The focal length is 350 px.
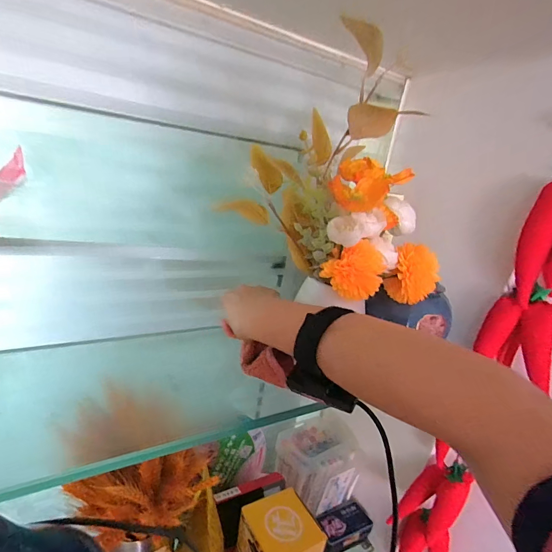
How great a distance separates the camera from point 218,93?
1.509 feet

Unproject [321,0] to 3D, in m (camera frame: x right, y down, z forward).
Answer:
(0.071, -0.453, 0.676)

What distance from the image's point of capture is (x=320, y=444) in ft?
2.154

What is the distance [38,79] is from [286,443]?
64.1 cm

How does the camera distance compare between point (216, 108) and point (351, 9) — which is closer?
point (216, 108)

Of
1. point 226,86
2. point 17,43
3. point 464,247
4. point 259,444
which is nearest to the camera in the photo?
point 17,43

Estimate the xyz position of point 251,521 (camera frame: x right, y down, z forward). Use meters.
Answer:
(-0.036, 0.360, 0.464)

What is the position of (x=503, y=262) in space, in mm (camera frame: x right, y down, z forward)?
(280, -10, 466)

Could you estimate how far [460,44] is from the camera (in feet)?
1.721

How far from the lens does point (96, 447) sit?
1.302 ft

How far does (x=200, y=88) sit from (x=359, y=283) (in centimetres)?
29.6

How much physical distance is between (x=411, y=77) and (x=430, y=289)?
1.156ft

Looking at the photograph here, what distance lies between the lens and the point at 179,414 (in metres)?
0.501

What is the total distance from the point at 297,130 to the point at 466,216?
0.853 ft

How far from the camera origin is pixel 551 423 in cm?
20.5

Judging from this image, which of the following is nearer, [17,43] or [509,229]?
[17,43]

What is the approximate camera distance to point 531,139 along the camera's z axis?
0.462m

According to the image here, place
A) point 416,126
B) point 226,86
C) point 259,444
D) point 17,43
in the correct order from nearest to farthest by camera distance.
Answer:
1. point 17,43
2. point 226,86
3. point 416,126
4. point 259,444

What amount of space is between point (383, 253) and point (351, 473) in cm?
44.3

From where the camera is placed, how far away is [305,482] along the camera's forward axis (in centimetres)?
60.8

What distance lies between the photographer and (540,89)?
1.481 feet

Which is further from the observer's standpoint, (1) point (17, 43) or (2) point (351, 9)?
(2) point (351, 9)

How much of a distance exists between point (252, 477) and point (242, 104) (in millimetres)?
612
